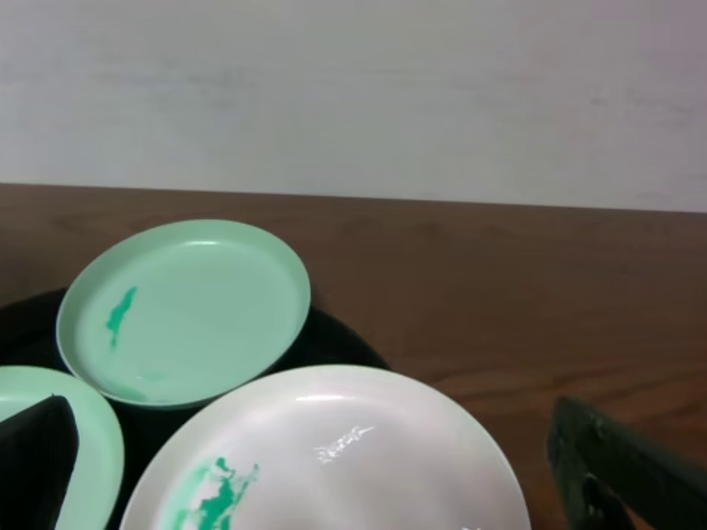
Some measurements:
Q1. Turning the photo 90 degrees so its left edge becomes the bottom, would the pale green round disc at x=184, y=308 be below or above the gripper?
A1. below

Q2. Should a hand pushing the pale green round disc toward the gripper rest on its right side, camera's view?
A2. no

